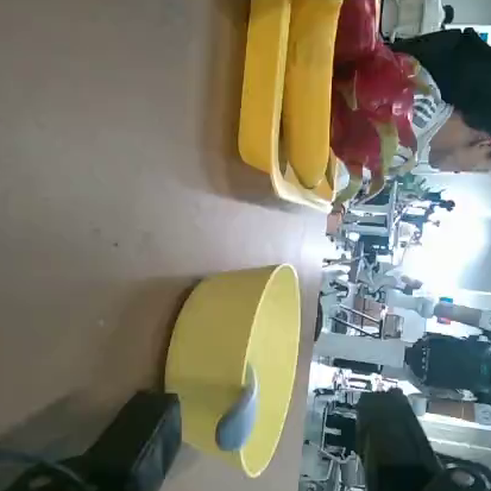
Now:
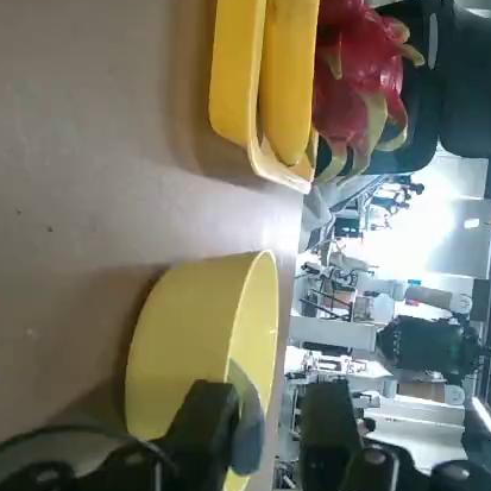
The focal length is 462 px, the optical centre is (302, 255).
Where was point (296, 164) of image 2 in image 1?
[316, 187]
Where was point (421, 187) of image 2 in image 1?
[451, 203]
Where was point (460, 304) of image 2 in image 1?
[490, 322]
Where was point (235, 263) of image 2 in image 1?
[255, 274]
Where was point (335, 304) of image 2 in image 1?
[365, 322]
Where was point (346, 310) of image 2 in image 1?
[376, 328]
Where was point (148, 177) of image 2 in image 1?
[187, 202]
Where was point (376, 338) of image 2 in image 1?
[405, 355]
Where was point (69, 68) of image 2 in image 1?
[131, 122]
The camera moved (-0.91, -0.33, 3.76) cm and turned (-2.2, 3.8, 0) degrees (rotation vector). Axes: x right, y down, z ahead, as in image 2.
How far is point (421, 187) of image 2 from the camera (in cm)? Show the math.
Match in image 1: (451, 203)
Lens distortion: small
Without the rotation = (451, 203) rotated by (2.2, -3.8, 0) degrees = (418, 186)
Shift in x = 418 - 421 = -3 px, too small to triangulate
Estimated depth ~ 595.0 cm
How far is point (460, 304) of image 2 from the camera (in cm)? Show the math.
Match in image 1: (490, 322)
Lens distortion: small
Without the rotation = (490, 322) rotated by (2.2, -3.8, 0) degrees = (454, 303)
Shift in x = 454 - 460 = -6 px, too small to triangulate
Estimated depth ~ 210.7 cm
